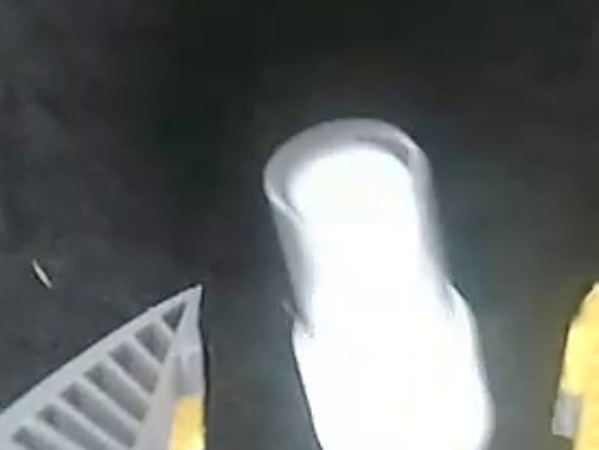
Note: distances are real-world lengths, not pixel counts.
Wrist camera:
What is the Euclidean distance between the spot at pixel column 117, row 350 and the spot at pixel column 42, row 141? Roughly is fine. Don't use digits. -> One inch
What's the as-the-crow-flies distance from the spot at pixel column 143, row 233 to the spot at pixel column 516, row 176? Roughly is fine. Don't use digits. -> Two inches
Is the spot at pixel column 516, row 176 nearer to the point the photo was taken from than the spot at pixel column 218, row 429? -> Yes
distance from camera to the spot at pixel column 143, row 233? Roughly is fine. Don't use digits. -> Five inches
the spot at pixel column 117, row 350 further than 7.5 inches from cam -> No
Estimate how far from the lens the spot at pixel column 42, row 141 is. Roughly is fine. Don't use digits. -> Five inches
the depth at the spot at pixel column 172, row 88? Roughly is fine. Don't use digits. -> Four inches
